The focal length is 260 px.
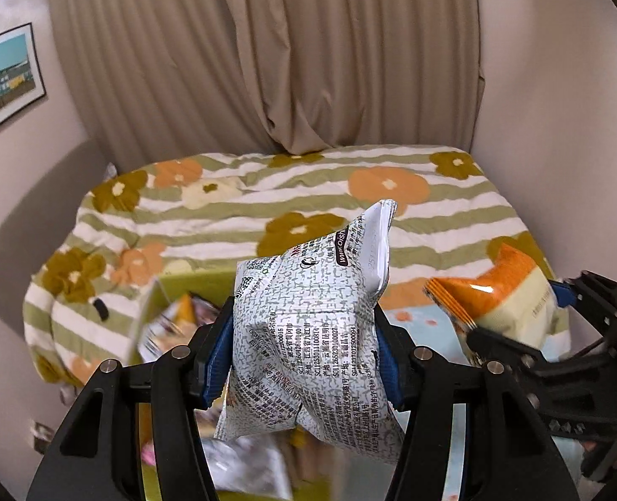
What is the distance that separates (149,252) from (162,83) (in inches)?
31.79

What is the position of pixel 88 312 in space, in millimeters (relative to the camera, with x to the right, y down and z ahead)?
(-752, 224, 631)

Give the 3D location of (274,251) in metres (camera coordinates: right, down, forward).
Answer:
(-0.103, 0.004, 0.785)

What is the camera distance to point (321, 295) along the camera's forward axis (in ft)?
0.298

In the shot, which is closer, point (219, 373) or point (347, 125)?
point (219, 373)

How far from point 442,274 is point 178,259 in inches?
33.02

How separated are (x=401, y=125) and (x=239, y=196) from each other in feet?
2.995

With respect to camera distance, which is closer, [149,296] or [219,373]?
[219,373]

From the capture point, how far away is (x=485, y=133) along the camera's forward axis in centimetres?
101.1

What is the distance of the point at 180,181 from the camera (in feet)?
3.462

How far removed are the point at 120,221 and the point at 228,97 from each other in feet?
2.395

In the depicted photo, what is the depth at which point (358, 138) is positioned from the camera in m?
1.246

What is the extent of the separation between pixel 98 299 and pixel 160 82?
100.1cm

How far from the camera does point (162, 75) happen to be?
0.860 metres

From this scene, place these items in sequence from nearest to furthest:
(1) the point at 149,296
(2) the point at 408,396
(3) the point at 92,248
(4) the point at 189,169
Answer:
(2) the point at 408,396
(1) the point at 149,296
(3) the point at 92,248
(4) the point at 189,169

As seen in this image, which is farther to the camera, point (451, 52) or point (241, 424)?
point (451, 52)

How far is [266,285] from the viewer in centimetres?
10.1

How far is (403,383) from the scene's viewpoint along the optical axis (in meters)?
0.068

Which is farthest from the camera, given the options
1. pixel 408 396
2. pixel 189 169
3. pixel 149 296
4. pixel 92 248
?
pixel 189 169

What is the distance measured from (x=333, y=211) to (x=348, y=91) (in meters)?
0.631

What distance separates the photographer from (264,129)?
1.110 meters

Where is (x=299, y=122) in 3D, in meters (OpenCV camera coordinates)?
(-0.040, -0.582, 1.070)

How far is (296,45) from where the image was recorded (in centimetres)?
84.4
